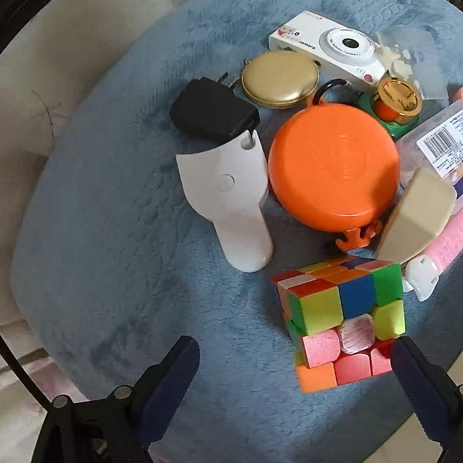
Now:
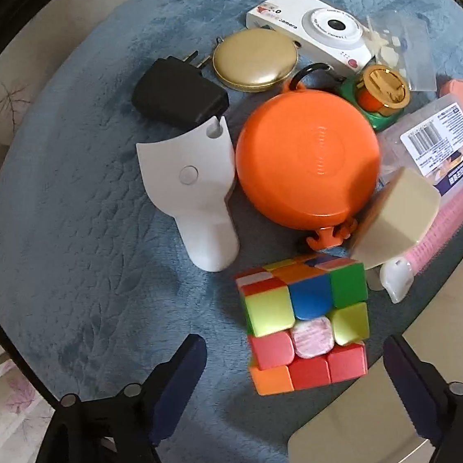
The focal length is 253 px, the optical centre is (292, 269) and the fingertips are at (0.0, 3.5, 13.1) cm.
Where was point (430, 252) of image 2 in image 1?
[453, 251]
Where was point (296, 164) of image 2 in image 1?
[323, 171]
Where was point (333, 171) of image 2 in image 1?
[357, 175]
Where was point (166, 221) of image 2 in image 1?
[204, 226]
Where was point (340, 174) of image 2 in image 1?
[363, 179]
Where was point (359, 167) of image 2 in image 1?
[381, 171]
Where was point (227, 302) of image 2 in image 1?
[261, 302]
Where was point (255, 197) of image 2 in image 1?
[287, 202]
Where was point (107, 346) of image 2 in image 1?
[140, 345]
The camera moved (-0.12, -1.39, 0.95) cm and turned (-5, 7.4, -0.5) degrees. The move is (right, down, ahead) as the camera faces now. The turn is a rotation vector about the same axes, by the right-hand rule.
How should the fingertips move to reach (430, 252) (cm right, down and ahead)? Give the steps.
In image 1: (453, 251)
Lens distortion: large, but it has little effect on this depth
Corrected for the turn = (453, 251) rotated by (5, -7.4, 0.5) degrees = (412, 232)
Shift in y = 232 - 252 = -20 px
Pixels from centre = 232 - 269 = -37 px
Depth = (focal length * move down - pixels from centre * move ahead) / shift = (253 * (-1.39) - (-37) * 0.95) / (-20) = (-351.67 - (-35.15)) / (-20) = -316.52 / (-20) = 15.8 cm
Right of the camera ≈ 9.6 cm
Down from the camera ≈ -1.2 cm
Offset = (right, down, depth) - fingertips = (9.6, -1.2, 15.8) - (0.0, 3.5, 13.1) = (9.6, -4.7, 2.7) cm
Between the fingers? no
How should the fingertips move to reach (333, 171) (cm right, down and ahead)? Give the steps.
In image 1: (357, 175)
Lens distortion: small
Corrected for the turn = (357, 175) rotated by (5, -7.4, 0.5) degrees = (326, 152)
Shift in y = 152 - 171 = -19 px
Pixels from centre = 152 - 269 = -117 px
Depth = (focal length * move down - pixels from centre * move ahead) / shift = (253 * (-1.39) - (-117) * 0.95) / (-19) = (-351.67 - (-111.15)) / (-19) = -240.52 / (-19) = 12.7 cm
Right of the camera ≈ 2.2 cm
Down from the camera ≈ -5.2 cm
Offset = (right, down, depth) - fingertips = (2.2, -5.2, 12.7) - (0.0, 3.5, 13.1) = (2.2, -8.7, -0.4) cm
Between the fingers? no
